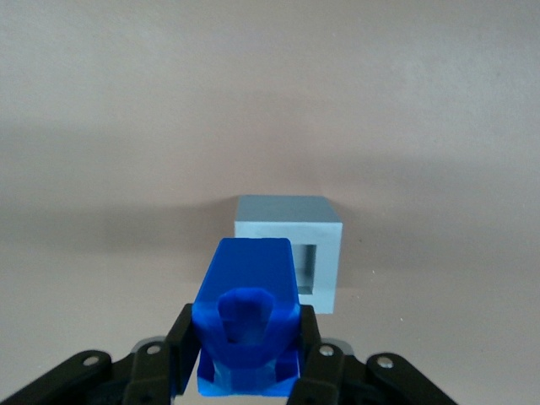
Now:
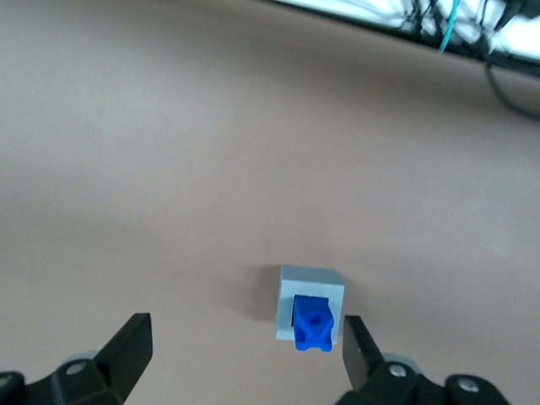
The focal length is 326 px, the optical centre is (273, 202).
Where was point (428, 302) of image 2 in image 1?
[468, 224]
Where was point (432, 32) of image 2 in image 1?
out of view
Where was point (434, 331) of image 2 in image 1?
[476, 263]
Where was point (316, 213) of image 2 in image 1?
[285, 105]
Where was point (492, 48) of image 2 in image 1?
out of view
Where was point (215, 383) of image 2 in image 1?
hidden
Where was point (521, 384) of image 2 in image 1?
out of view
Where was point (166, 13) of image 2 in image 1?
out of view
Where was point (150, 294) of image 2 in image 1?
[47, 269]
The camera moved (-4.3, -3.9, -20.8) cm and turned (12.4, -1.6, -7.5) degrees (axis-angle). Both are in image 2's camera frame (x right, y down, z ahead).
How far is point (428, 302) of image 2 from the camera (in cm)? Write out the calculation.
In image 1: (468, 224)
Lens distortion: small
With the camera's turn undone = (468, 224) rotated by (-12.4, 1.6, 7.5) degrees = (481, 326)
Shift in x = 481 − 428 = 53 px
Pixels from centre = 481 − 273 = 208 px
Depth = (focal length × move right − pixels from centre × move ahead) / shift = (326 × (-4.3) − 208 × (-20.8)) / 53 = (-1401.8 − (-4326.4)) / 53 = 2924.6 / 53 = 55.2 cm
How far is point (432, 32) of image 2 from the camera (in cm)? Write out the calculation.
In image 1: out of view, so can't triangulate
Depth ≈ 50.6 cm
